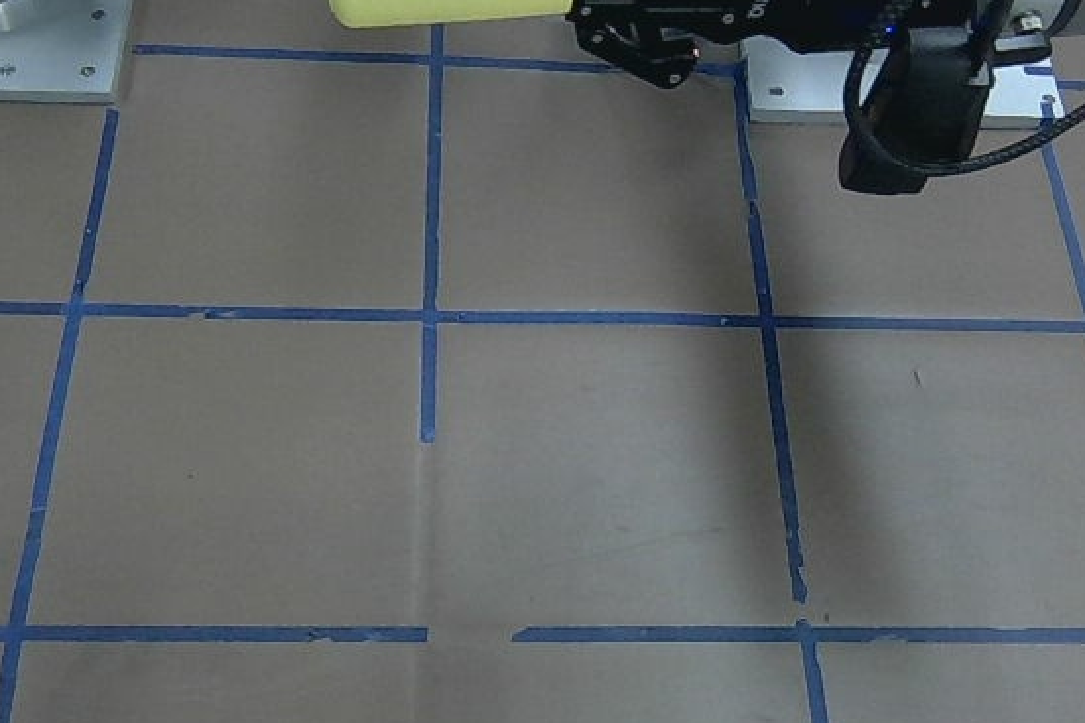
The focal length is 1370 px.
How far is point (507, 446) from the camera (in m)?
0.919
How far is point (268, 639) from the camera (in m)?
0.843
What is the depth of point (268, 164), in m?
1.030
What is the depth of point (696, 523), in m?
0.900
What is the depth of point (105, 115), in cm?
104.7
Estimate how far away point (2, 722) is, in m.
0.808
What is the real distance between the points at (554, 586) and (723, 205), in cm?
34.0
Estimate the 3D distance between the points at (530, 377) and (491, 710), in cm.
23.8
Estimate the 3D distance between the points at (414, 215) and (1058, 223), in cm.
48.5
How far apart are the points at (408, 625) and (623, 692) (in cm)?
13.9
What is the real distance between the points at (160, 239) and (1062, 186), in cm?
67.9
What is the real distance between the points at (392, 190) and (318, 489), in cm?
25.5
